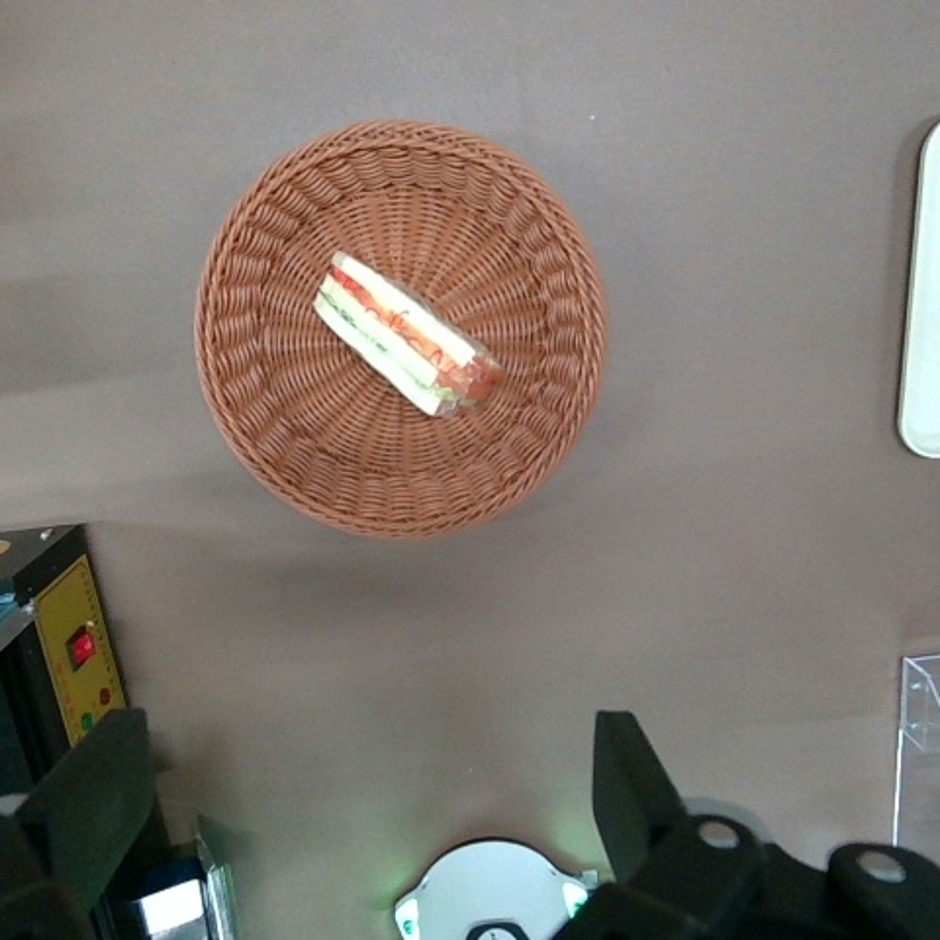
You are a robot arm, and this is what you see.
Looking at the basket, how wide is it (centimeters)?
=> 29.0
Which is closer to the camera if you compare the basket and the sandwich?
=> sandwich
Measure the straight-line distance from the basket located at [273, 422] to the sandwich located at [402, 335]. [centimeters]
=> 14.5
